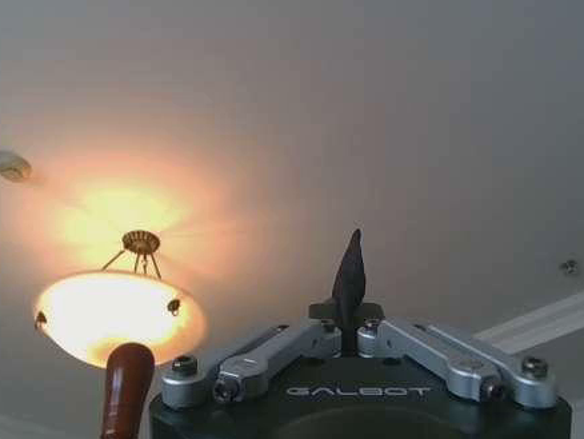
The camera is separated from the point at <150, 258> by 2.126 metres.
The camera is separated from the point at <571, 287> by 2.468 metres.
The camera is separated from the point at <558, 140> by 1.754 metres.
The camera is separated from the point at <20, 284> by 2.252 metres.
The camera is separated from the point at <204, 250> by 2.130 metres.
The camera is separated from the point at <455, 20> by 1.404 metres.
